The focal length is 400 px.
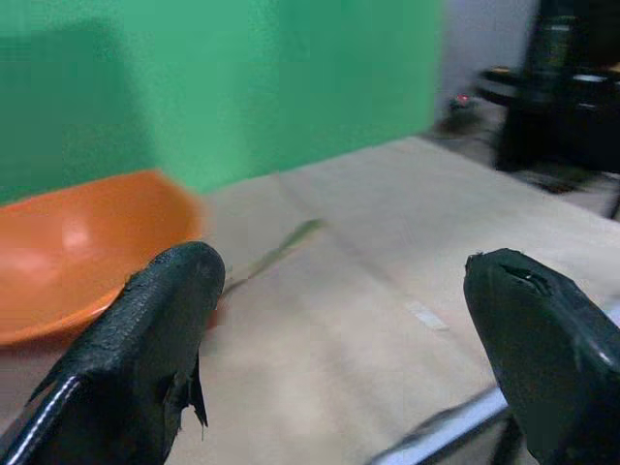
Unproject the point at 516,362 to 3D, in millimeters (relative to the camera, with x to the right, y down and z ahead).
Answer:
(40, 26, 78)

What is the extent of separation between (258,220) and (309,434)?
0.758 ft

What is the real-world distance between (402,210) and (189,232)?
0.705 feet

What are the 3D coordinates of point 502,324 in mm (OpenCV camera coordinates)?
(39, 19, 83)

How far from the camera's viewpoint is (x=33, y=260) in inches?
13.12

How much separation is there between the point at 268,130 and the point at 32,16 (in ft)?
0.754

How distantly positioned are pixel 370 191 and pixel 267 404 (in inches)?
10.60

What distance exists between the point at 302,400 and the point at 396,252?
0.161 meters

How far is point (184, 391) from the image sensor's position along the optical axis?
0.077 metres

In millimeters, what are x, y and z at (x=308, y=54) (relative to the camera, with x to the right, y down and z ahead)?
(-6, -196, 438)

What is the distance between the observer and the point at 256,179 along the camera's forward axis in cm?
48.2

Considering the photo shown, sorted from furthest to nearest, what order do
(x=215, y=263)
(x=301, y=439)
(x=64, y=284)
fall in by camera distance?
1. (x=64, y=284)
2. (x=301, y=439)
3. (x=215, y=263)

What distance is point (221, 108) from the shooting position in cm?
42.1

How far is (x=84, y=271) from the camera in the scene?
34.5 cm

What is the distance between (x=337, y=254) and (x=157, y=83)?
238mm

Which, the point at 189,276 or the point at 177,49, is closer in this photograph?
the point at 189,276

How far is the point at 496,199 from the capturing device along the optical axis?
1.370 ft

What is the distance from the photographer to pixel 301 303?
1.006 feet

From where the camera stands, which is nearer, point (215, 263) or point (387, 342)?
point (215, 263)

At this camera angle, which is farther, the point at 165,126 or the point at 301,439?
the point at 165,126

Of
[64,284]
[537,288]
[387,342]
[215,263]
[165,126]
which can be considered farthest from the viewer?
[165,126]

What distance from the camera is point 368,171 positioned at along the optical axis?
0.482 meters

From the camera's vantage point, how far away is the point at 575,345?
6.3 centimetres
